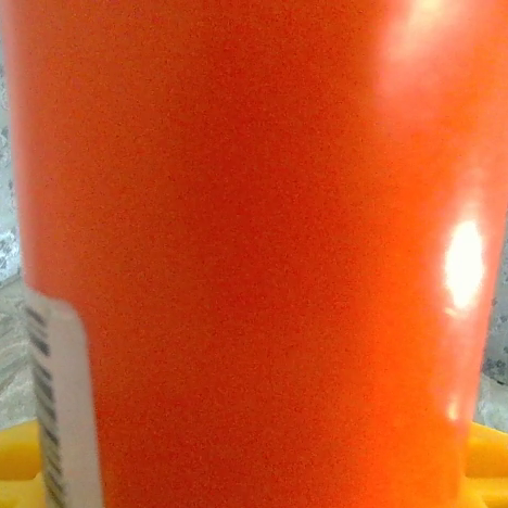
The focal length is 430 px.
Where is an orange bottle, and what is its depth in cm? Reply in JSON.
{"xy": [264, 183], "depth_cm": 4.3}
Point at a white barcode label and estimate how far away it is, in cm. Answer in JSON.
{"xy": [54, 325], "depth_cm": 4.9}
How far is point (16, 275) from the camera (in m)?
0.570
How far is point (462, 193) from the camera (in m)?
0.045
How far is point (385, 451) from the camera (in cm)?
5.0
